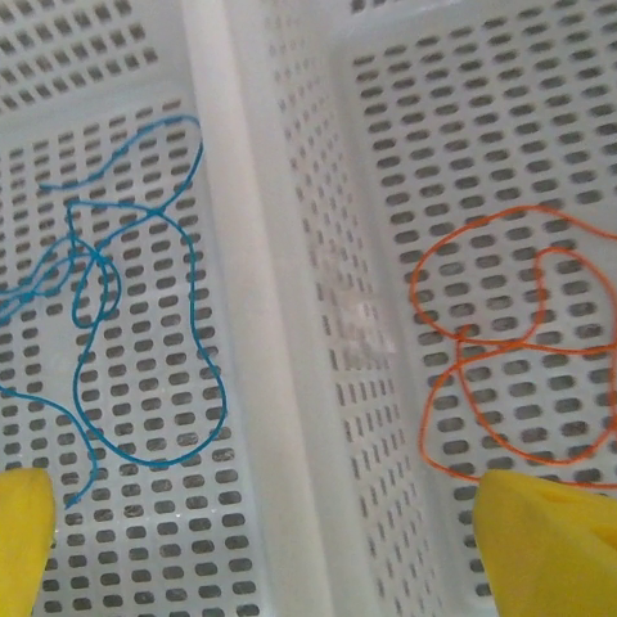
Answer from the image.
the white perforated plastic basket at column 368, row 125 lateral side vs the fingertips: right
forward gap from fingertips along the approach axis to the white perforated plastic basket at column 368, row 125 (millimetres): 187
